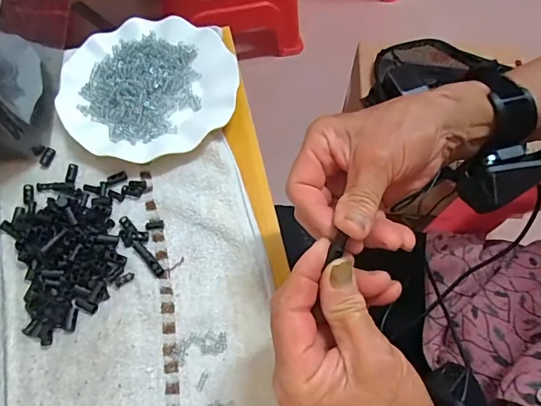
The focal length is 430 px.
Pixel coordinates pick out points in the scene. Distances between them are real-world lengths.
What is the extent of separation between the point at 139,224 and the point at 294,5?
83.3 cm

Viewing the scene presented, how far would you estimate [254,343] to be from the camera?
35.4 centimetres

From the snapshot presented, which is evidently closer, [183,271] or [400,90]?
[183,271]

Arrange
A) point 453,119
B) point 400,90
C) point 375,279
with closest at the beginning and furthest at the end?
point 375,279 → point 453,119 → point 400,90

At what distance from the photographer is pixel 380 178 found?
0.846 ft

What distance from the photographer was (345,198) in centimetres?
26.6

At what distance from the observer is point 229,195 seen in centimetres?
41.2

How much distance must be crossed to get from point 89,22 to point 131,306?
90.8 centimetres

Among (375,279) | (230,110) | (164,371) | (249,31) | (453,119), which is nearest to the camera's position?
(375,279)

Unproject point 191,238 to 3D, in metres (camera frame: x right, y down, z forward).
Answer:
(-0.073, 0.033, 0.393)

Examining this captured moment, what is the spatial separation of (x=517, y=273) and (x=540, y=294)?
38 mm

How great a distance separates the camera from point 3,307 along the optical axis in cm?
35.3

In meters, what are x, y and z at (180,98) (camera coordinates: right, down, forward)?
(-0.095, -0.111, 0.454)

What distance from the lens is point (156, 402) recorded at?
33.3cm

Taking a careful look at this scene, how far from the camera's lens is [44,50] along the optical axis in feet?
1.58

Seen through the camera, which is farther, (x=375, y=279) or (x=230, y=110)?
(x=230, y=110)

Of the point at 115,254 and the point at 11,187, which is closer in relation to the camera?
the point at 115,254

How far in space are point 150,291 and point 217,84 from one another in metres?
0.22

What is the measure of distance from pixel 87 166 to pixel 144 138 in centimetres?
6.2

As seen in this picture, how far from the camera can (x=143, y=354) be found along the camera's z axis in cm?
35.0

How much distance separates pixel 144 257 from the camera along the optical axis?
38.0 cm

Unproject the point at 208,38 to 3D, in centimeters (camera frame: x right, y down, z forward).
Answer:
(-6.8, -18.0, 47.0)
